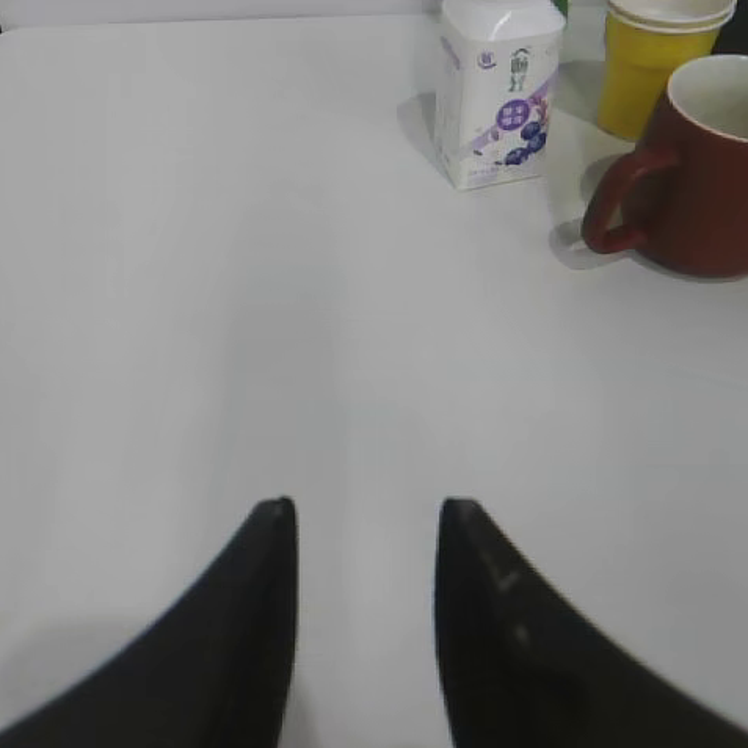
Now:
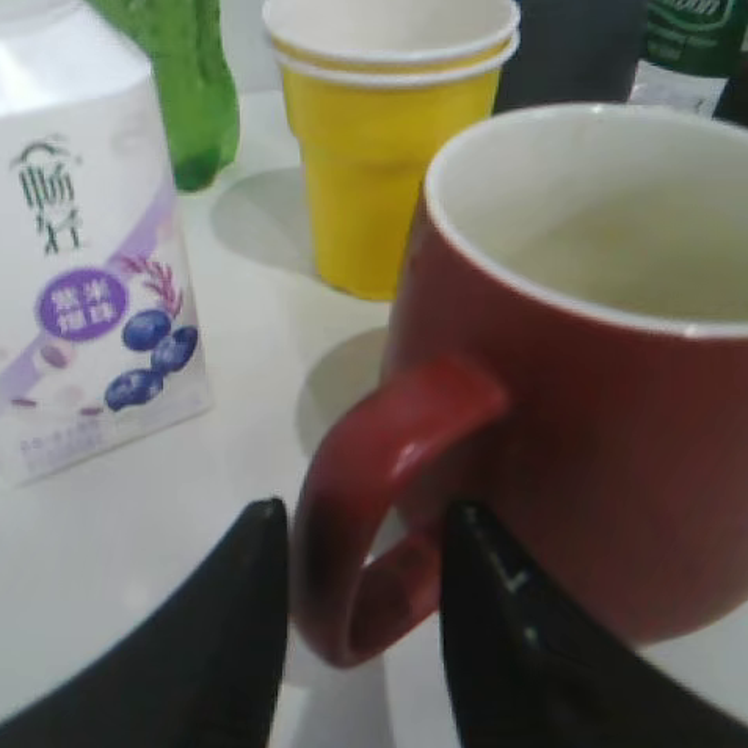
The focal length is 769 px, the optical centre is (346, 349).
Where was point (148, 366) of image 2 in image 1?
[525, 147]
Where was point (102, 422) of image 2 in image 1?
[500, 169]
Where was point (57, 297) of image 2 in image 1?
[505, 110]
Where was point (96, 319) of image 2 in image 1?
[515, 122]
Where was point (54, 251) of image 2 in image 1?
[511, 91]
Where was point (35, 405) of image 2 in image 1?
[481, 155]
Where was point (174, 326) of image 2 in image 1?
[540, 131]
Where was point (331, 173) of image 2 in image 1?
[621, 69]
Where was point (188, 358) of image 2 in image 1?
[540, 147]
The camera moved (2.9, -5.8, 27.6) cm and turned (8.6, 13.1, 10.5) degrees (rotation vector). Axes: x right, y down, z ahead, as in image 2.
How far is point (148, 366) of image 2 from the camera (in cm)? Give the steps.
Match in image 1: (525, 147)
Lens distortion: small
Without the rotation = (525, 147) rotated by (-8.6, -13.1, -10.5) degrees = (317, 257)
Parallax in x = 317 - 148 = 169 px
Pixels from centre = 317 - 346 = -29 px
Depth = (focal length · move right - pixels from centre · move ahead) / parallax = (769 · 2.9 - (-29) · 27.6) / 169 = (2230.1 - (-800.4)) / 169 = 3030.5 / 169 = 17.9 cm
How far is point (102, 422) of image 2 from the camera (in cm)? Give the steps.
Match in image 1: (500, 169)
Lens distortion: small
Without the rotation = (500, 169) rotated by (-8.6, -13.1, -10.5) degrees = (298, 281)
Parallax in x = 298 - 102 = 196 px
Pixels from centre = 298 - 346 = -48 px
Depth = (focal length · move right - pixels from centre · move ahead) / parallax = (769 · 2.9 - (-48) · 27.6) / 196 = (2230.1 - (-1324.8)) / 196 = 3554.9 / 196 = 18.1 cm
